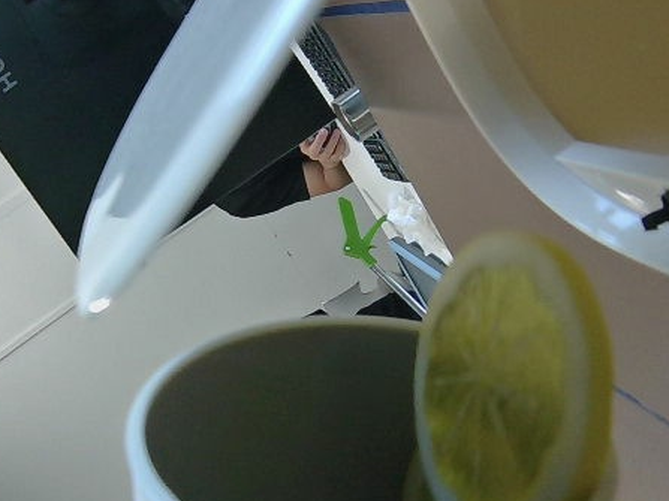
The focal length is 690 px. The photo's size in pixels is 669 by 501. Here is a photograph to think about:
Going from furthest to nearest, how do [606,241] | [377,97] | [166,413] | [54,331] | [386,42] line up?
[54,331]
[377,97]
[386,42]
[606,241]
[166,413]

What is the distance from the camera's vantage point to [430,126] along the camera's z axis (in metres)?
0.64

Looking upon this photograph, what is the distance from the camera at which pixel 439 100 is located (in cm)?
58.4

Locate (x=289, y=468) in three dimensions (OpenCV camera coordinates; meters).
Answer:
(-0.010, 0.049, 0.153)

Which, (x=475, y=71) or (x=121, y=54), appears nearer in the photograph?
(x=475, y=71)

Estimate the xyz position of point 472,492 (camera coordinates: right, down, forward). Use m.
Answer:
(0.027, 0.047, 0.136)

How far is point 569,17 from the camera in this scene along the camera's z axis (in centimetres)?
19.9

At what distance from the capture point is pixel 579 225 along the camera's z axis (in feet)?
0.61

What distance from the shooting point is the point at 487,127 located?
0.651ft

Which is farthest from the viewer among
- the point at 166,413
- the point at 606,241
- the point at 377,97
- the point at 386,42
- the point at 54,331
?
the point at 54,331

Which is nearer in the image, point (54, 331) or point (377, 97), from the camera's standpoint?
point (377, 97)

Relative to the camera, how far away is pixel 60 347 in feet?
8.62

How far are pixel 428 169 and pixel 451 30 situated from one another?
0.53m

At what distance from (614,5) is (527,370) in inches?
4.82

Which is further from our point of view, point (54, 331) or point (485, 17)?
point (54, 331)

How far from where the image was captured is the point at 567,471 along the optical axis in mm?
124

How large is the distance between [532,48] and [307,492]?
5.22 inches

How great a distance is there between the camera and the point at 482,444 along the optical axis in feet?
0.45

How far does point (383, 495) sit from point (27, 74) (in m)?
0.68

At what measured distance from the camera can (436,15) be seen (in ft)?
0.62

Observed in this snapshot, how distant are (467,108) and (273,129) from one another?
1.851 ft

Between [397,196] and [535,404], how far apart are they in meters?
1.10

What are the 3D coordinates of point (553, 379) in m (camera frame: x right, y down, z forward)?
(0.040, 0.024, 0.130)
